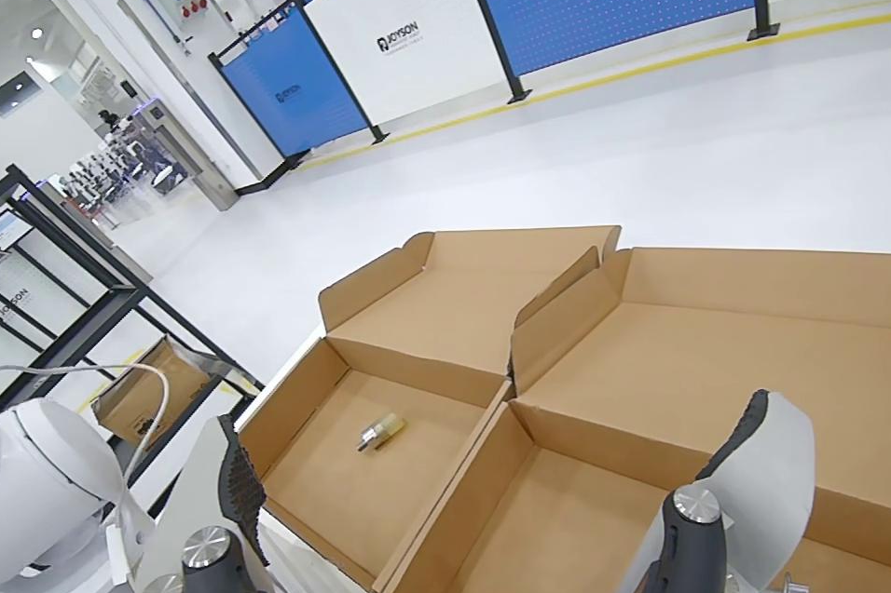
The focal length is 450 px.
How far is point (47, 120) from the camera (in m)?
3.633
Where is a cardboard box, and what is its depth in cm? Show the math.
Position in the image: (418, 331)
Endpoints: (292, 529), (492, 232)
Span in pixels = √((492 − 292)² + (529 − 232)²) = 358 px
Physical span ≈ 45.5 cm
Depth = focal length × physical span / span in pixels = 450 × 45.5 / 358 = 57.2 cm
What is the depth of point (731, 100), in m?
1.945
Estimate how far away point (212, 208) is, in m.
4.171
